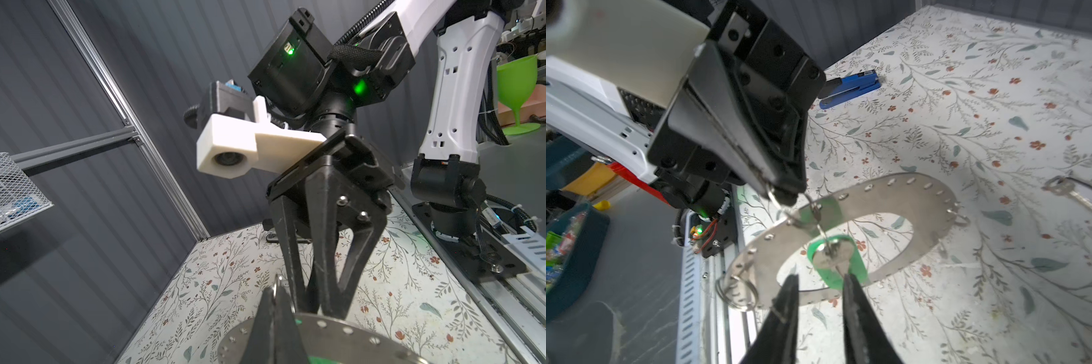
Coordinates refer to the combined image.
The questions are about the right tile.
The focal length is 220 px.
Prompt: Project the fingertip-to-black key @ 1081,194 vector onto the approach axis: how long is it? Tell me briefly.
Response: I'd say 15.5cm.

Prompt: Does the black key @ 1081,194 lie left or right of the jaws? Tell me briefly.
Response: Should be right.

